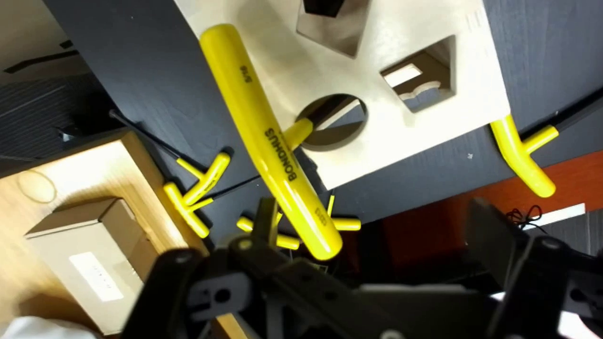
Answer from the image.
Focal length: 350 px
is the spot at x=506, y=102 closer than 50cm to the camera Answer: yes
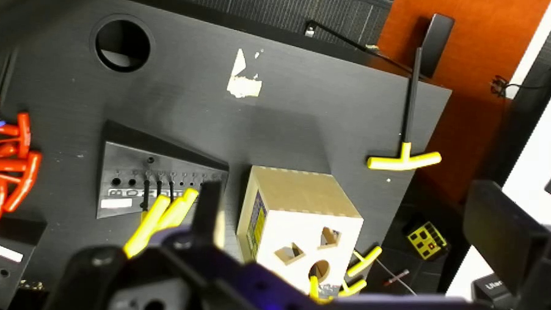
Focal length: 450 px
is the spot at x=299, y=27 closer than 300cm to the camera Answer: yes
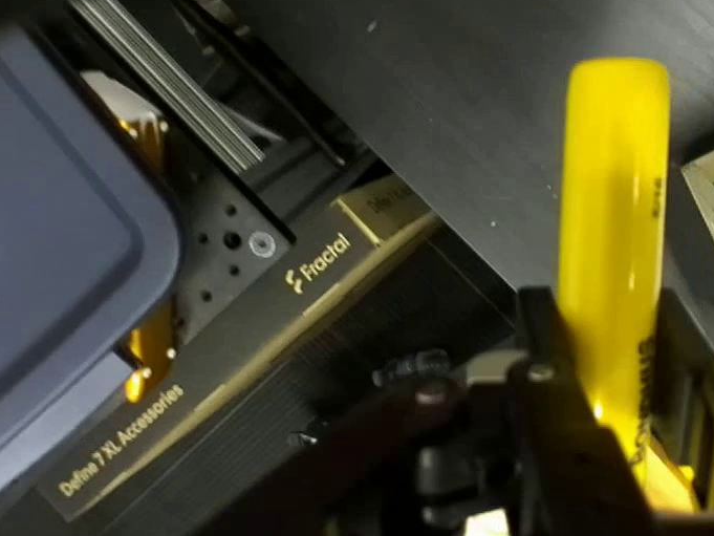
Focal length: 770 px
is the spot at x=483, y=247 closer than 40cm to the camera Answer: no
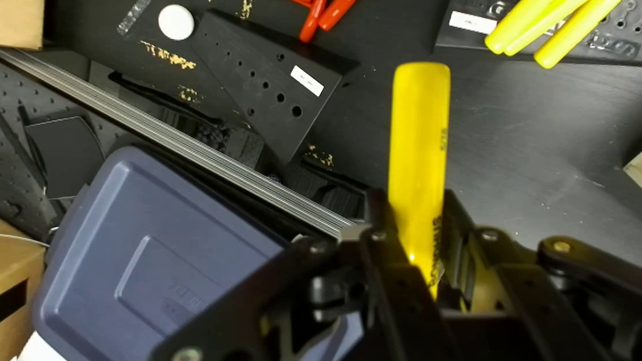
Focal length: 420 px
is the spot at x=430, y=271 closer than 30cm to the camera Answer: yes
